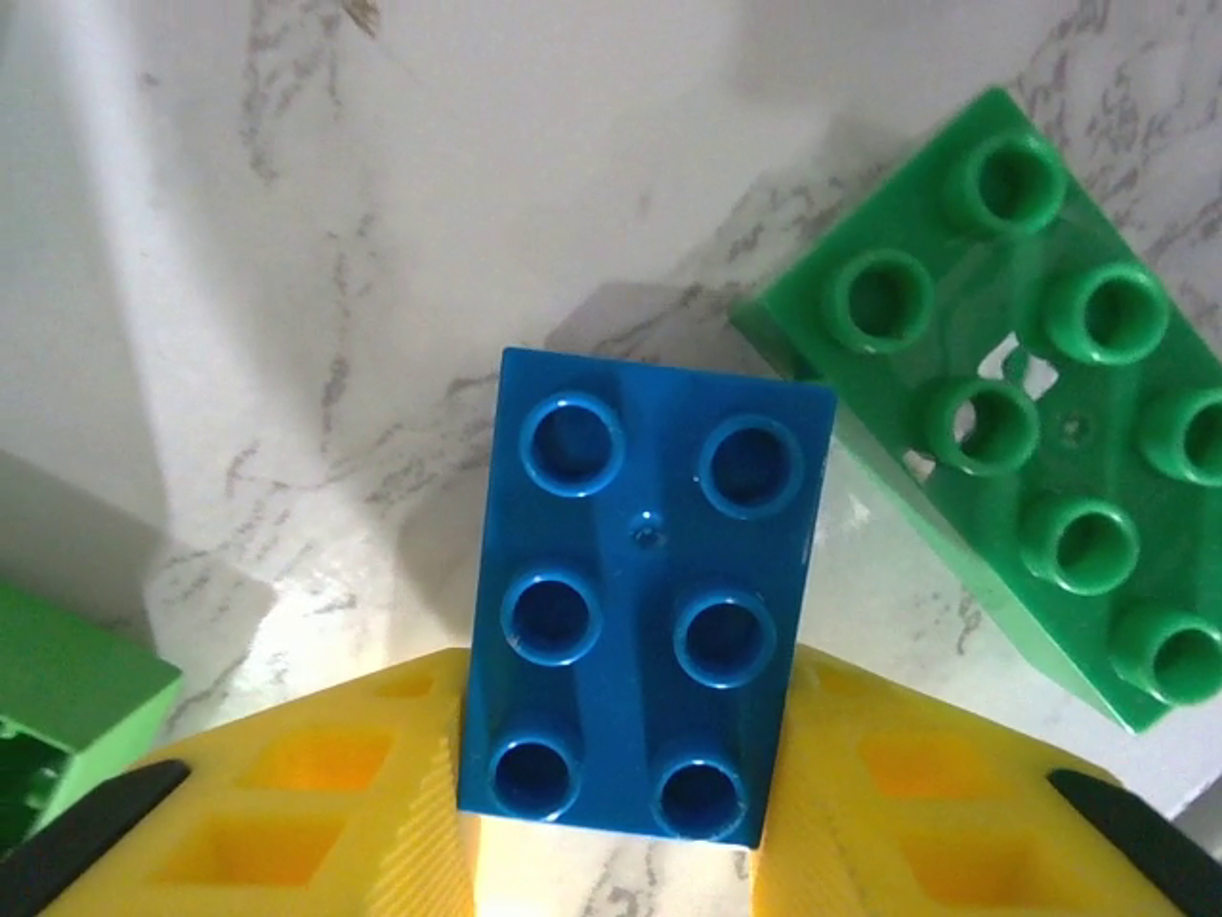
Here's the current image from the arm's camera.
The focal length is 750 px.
Query: Find the true width of the blue lego brick at pixel (655, 491).
Result: around 31 mm
Query: Give me the range from the camera to the green lego at pixel (1024, 381).
Result: around 77 mm
Query: Camera-to-blue lego brick at pixel (655, 491) range?
Result: around 70 mm
Query: What's the physical length of the blue lego brick at pixel (655, 491)?
Result: around 46 mm
